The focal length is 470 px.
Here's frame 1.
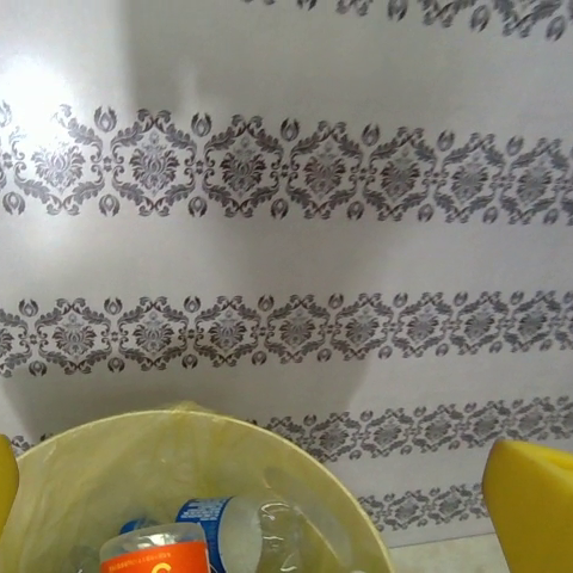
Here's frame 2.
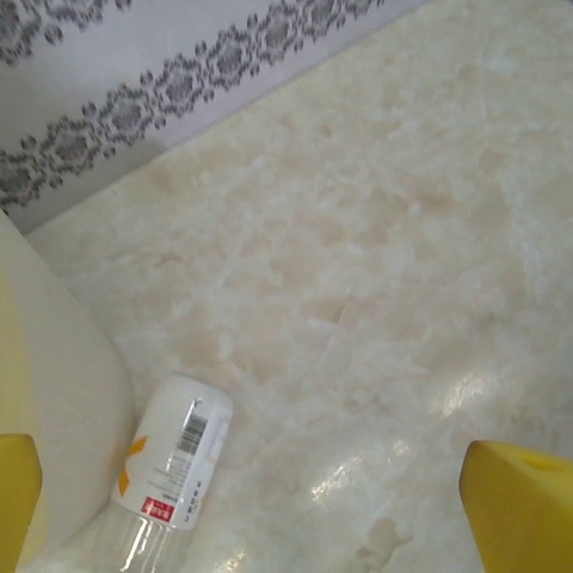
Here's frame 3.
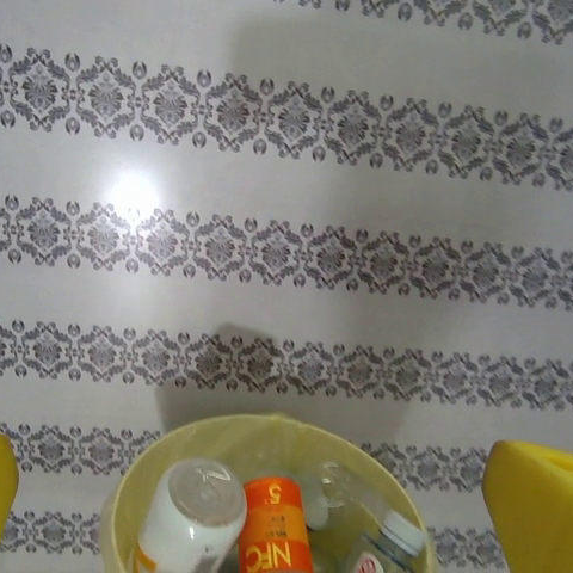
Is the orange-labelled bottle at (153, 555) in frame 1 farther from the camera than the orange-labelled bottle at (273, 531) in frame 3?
no
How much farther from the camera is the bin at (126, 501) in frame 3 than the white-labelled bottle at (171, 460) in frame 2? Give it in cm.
6.8
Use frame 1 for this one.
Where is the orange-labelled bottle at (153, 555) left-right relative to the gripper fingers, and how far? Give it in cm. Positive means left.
+4.8
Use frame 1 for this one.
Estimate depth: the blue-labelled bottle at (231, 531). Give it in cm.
33.5
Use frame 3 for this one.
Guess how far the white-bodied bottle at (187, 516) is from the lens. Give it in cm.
30.4
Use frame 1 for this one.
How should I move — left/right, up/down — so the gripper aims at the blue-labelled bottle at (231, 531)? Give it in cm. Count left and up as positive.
[+1.3, -23.1]
